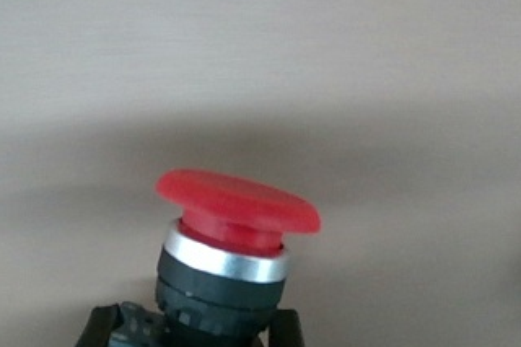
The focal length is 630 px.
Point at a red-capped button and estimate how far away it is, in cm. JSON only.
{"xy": [236, 214], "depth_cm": 14.1}
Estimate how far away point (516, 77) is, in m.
0.198
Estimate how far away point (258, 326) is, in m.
0.143
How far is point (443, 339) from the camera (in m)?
0.199
